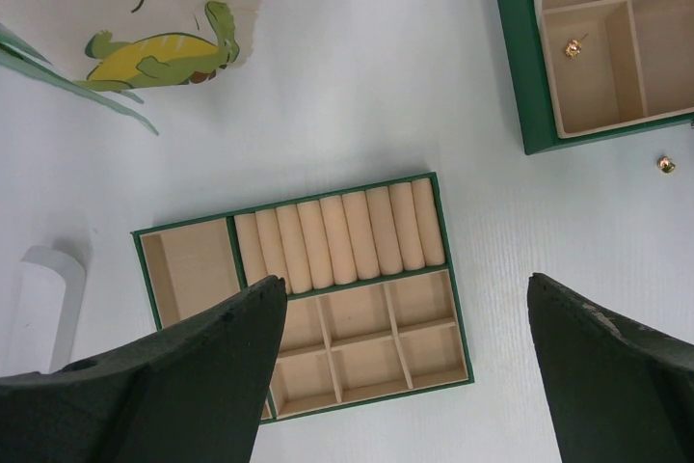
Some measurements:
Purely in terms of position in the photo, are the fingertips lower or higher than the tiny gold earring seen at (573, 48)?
lower

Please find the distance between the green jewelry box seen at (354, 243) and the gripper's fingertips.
151 millimeters

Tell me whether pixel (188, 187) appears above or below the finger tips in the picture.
above

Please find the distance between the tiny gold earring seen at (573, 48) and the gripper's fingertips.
246 millimeters

